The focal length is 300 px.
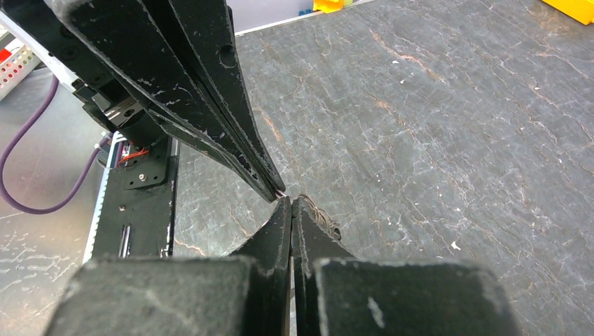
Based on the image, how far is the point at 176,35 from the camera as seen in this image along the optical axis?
109 mm

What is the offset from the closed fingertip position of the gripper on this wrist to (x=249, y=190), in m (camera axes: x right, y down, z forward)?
(-0.065, 0.014, 0.283)

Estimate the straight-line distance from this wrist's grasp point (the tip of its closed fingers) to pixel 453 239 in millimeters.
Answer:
281

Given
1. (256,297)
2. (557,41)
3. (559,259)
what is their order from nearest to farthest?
(256,297), (559,259), (557,41)

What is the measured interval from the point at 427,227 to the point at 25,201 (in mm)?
618

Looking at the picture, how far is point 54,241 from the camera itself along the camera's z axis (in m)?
0.444

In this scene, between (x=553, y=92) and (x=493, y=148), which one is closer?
(x=493, y=148)

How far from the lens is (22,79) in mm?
674

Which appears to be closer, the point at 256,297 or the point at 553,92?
the point at 256,297

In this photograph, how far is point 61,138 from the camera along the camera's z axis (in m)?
0.560

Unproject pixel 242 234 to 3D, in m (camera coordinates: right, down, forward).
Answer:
(-0.071, 0.086, 0.401)

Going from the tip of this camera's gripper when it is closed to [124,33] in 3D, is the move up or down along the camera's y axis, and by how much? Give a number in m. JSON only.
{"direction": "up", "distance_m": 0.059}

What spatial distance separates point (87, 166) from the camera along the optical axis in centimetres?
48.7

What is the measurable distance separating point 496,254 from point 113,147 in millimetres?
589

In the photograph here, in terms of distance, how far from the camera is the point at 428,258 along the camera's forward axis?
1.131 ft

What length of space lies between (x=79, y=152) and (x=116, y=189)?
13.6 cm

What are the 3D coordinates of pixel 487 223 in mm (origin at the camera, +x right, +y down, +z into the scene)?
(225, 64, 353)

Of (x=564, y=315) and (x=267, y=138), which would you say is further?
(x=267, y=138)

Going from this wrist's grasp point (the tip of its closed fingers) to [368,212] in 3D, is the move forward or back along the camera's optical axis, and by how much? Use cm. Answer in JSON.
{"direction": "forward", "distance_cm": 23.6}

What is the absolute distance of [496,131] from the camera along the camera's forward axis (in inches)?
16.19

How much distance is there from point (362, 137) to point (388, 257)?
0.175 metres

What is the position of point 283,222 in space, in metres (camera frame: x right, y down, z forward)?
(-0.004, 0.019, 0.107)

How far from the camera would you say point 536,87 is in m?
0.436

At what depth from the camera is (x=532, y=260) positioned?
0.325m

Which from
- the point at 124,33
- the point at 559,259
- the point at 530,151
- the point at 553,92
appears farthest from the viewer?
the point at 553,92

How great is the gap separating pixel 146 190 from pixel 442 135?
0.444 meters

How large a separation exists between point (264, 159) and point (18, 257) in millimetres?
505
